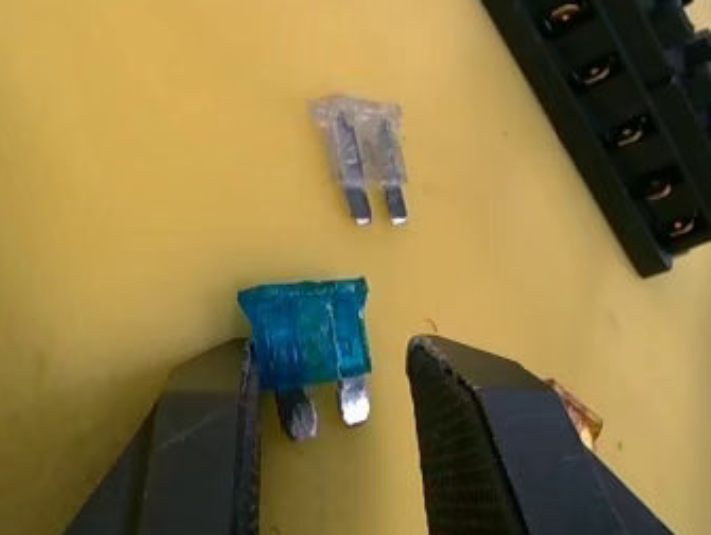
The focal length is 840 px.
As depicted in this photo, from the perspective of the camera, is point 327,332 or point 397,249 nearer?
point 327,332

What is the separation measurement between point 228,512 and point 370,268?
6.8 cm

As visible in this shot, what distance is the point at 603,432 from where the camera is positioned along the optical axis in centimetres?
17.0

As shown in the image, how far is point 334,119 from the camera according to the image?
12.9cm

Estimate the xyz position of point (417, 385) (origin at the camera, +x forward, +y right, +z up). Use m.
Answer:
(0.107, 0.007, -0.015)

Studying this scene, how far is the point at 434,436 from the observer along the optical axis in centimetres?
9.7

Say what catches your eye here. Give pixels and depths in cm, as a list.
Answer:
- teal fuse [304, 332]: 10.0 cm

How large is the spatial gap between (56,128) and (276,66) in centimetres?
4.6

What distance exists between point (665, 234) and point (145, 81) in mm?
156

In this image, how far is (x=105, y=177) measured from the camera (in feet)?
0.306

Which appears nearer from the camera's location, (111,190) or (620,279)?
(111,190)

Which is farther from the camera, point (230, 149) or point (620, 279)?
point (620, 279)

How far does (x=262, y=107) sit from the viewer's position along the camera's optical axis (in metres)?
0.121

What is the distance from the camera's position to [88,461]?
0.078 metres

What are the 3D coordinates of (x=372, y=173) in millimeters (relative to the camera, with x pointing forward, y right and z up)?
(134, 2, 15)

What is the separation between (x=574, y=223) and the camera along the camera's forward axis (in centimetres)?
20.0

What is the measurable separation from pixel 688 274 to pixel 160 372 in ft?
0.679

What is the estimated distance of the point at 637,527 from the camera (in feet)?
0.219
